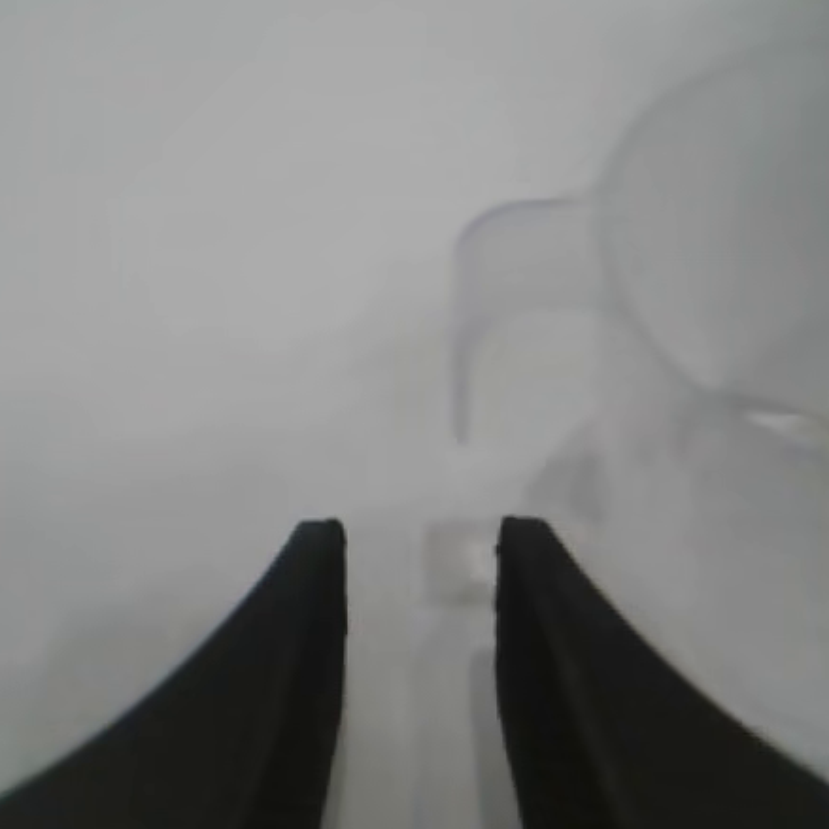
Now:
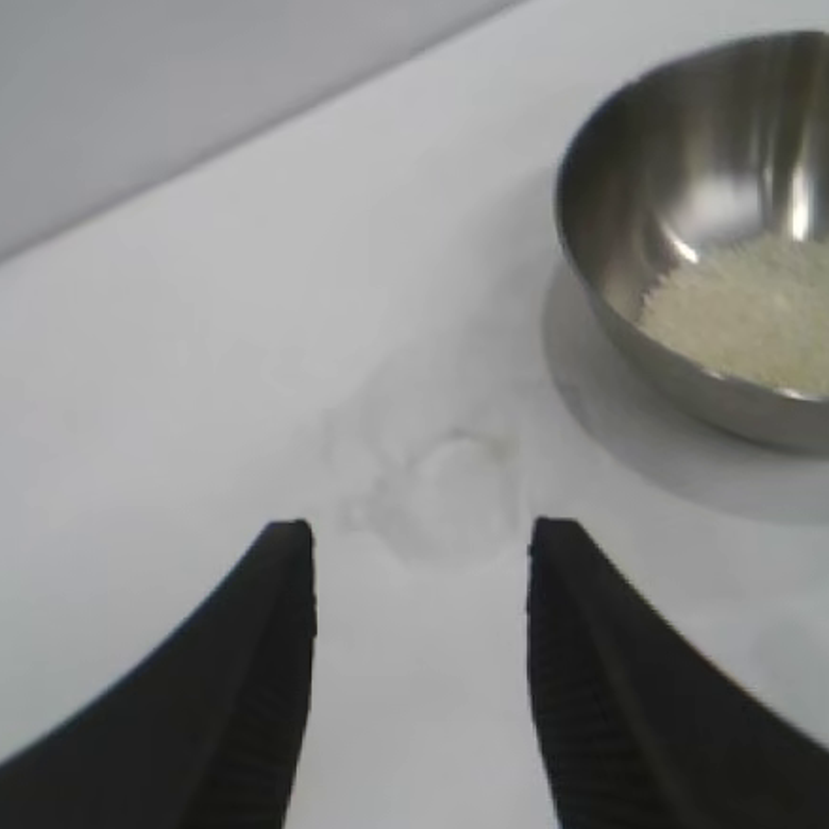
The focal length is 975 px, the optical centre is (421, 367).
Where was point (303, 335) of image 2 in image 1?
[454, 194]
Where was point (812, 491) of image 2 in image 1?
out of view
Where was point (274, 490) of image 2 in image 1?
[363, 480]
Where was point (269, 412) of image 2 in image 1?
[370, 322]
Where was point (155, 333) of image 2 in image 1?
[176, 161]
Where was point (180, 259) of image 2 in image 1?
[245, 57]
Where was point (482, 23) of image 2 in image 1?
out of view
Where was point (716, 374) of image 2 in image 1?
out of view
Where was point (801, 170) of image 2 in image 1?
out of view
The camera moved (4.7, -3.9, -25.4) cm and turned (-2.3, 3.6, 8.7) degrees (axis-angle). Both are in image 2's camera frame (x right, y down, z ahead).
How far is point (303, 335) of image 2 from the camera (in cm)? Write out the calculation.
Same point in image 1: (454, 194)
Lens distortion: small
With the camera's turn undone = (454, 194) rotated by (2.3, -3.6, -8.7) degrees = (363, 155)
Disparity in y = 155 - 335 = -180 px
Pixels from centre = 155 - 367 = -212 px
Depth = (focal length * move down - pixels from centre * move ahead) / disparity = (975 * (-3.9) - (-212) * (-25.4)) / (-180) = (-3802.5 - 5384.8) / (-180) = -9187.3 / (-180) = 51.0 cm
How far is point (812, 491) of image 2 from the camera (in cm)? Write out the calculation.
Same point in image 1: out of view, so can't triangulate
Depth by eye ~ 41.4 cm
